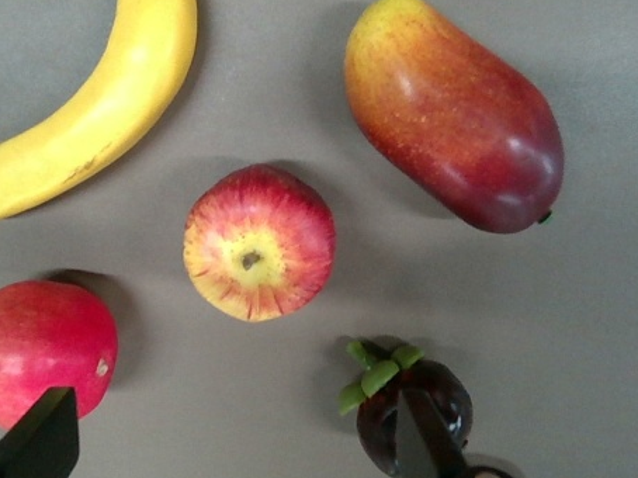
Operator: Which way should the pinkish-red round fruit at (40, 333) slide to reach the nearer side edge of the photo, right or left?
Options: right | left
Robot: left
Operator: If you stuck a marker halfway between the apple at (259, 242) and the pinkish-red round fruit at (40, 333), which side of the marker would the apple at (259, 242) be on, right or left?
Options: right | left
Robot: right
